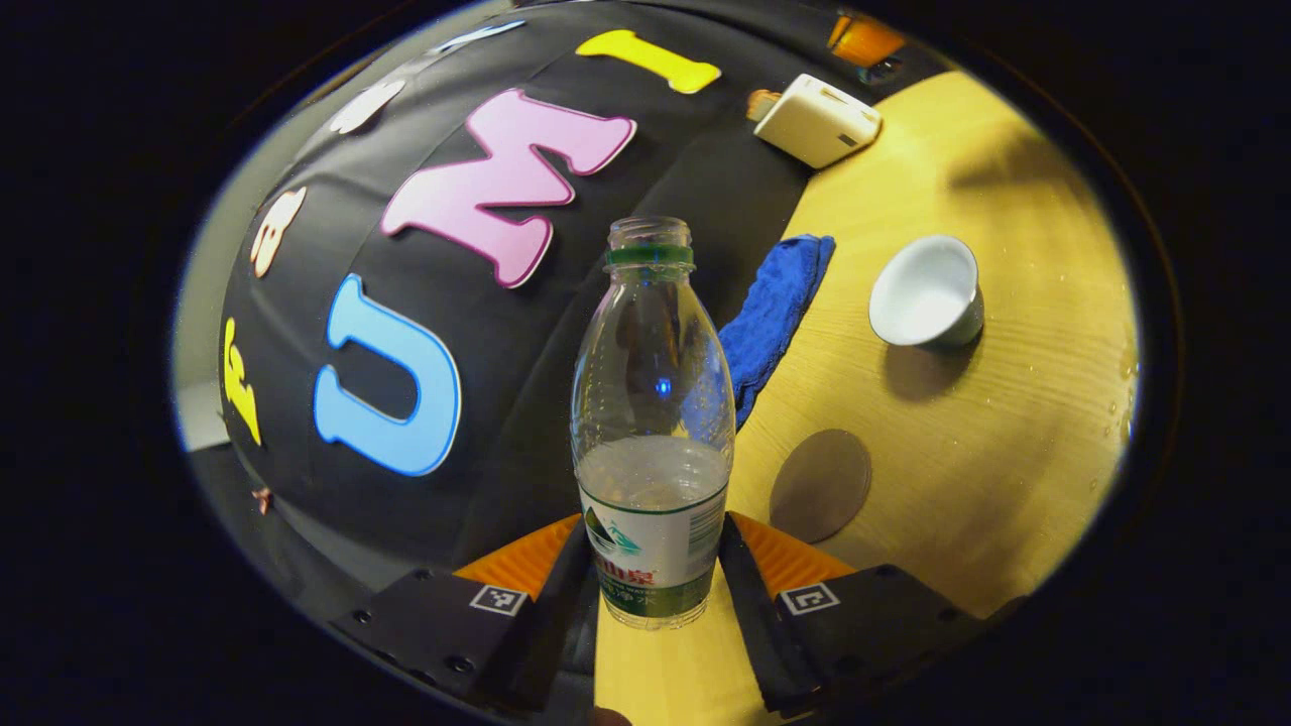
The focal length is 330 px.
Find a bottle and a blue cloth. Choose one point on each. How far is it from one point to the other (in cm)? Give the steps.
Bottle: at (652, 411), depth ≈ 9.0 cm
Blue cloth: at (754, 336), depth ≈ 37.1 cm
Difference across the image ≈ 13.3 cm
Depth difference = 37.1 − 9.0 = 28.1 cm
Straight-line distance = √(difference across the image² + depth difference²) = √(13.3² + 28.1²) = 31.1 cm
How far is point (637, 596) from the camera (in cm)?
9.5
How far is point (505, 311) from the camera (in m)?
0.407
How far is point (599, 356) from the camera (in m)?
0.095
